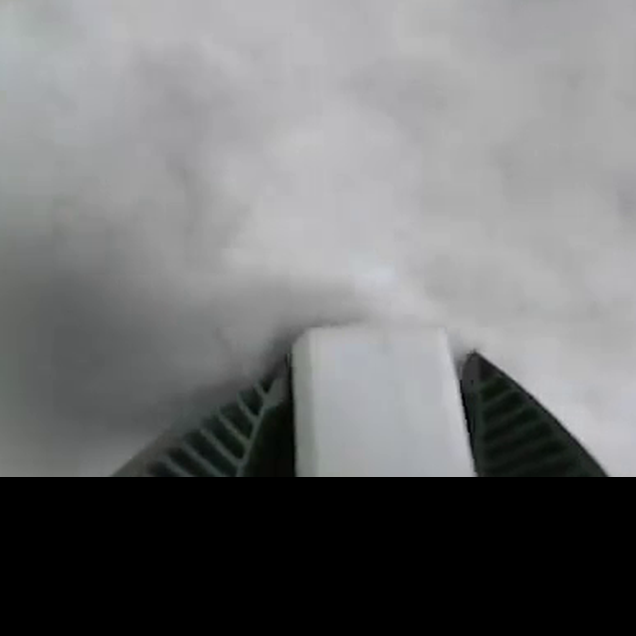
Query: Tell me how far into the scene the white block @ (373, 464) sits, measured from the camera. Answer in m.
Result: 0.103 metres
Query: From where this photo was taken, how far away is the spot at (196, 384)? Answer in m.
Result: 0.132 metres
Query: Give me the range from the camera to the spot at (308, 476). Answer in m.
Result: 0.103 metres
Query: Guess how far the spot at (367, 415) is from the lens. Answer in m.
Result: 0.107 metres
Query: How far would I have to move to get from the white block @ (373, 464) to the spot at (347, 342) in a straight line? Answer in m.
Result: 0.018 metres
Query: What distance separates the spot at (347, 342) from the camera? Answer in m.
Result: 0.113 metres
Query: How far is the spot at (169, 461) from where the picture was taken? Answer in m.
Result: 0.099 metres
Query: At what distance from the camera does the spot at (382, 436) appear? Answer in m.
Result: 0.105 metres
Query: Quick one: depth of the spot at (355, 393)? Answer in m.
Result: 0.108 metres
